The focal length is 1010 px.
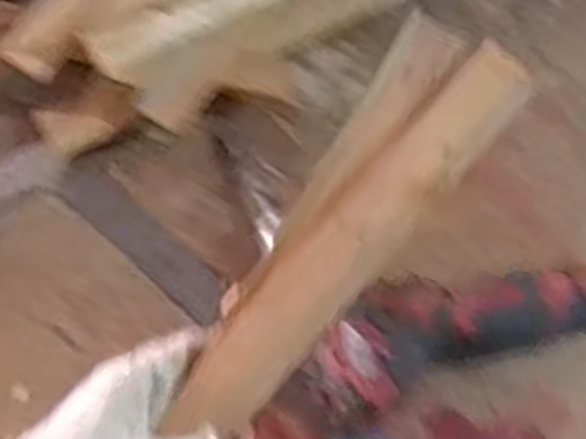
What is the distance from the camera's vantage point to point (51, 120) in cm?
70.5

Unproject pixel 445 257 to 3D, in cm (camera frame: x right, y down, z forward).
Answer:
(10.3, 2.6, 67.4)

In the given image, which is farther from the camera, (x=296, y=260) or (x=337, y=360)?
(x=337, y=360)

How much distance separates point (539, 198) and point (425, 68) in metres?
0.244

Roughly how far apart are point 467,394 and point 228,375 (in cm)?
22.9

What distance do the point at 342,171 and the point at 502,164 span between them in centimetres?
25.2

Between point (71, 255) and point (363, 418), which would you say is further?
point (71, 255)

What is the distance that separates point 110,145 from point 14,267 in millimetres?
104

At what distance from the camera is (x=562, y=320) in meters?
0.625

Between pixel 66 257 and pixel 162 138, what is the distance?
105 millimetres

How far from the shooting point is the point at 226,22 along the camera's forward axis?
2.288 feet

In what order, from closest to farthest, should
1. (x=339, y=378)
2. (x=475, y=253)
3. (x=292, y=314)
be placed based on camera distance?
(x=292, y=314), (x=339, y=378), (x=475, y=253)

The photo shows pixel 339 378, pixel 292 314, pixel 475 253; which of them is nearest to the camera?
pixel 292 314

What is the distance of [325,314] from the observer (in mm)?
485

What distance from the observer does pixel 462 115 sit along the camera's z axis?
19.09 inches

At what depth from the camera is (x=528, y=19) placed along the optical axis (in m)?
0.747

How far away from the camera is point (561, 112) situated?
726 millimetres

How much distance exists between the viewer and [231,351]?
48.5cm

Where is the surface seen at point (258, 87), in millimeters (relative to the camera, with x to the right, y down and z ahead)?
(-24, -93, 712)

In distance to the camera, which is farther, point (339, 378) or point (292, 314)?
point (339, 378)

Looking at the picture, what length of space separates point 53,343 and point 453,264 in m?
0.271

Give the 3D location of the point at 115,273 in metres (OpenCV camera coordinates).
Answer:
(-0.121, 0.037, 0.699)

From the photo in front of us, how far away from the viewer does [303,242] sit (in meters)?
0.494
